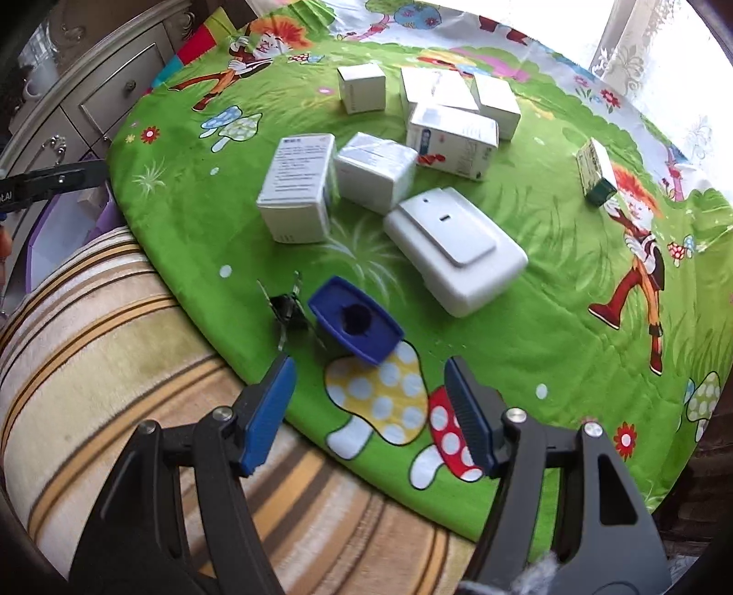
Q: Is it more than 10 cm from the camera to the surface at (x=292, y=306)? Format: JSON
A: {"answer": true}
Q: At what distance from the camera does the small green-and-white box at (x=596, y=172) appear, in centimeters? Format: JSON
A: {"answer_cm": 19}
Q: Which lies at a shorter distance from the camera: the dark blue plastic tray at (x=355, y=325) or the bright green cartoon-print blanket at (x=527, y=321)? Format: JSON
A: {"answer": "dark blue plastic tray"}
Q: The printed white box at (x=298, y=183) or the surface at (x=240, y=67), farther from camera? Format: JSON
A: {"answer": "surface at (x=240, y=67)"}
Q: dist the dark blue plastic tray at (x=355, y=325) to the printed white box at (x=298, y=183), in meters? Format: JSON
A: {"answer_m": 0.09}
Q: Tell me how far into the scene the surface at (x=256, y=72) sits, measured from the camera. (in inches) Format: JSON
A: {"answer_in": 12}
